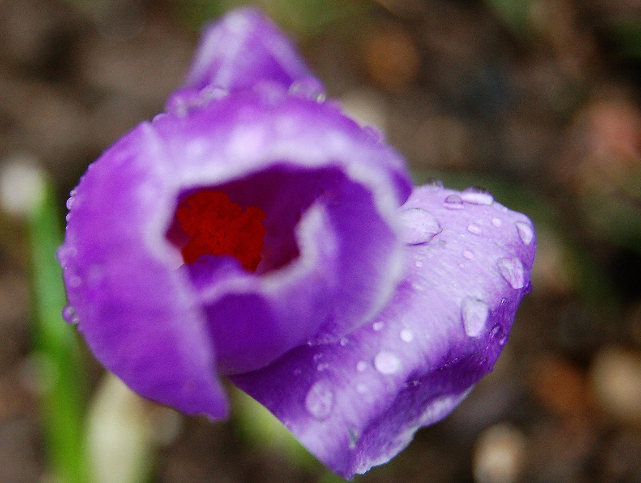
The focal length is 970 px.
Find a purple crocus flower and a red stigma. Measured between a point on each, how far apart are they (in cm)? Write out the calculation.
Purple crocus flower: pixel (289, 259), depth ≈ 7.6 cm
Red stigma: pixel (221, 228), depth ≈ 7.8 cm
Difference in the image plane ≈ 0.6 cm
Depth difference = 7.8 − 7.6 = 0.2 cm
Total distance = √(difference in the image plane² + depth difference²) = √(0.6² + 0.2²) = 0.6 cm
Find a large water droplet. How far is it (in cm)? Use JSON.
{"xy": [418, 226], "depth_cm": 8.5}
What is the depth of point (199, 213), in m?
0.077
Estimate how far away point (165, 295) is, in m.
0.065
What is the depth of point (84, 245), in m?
0.069
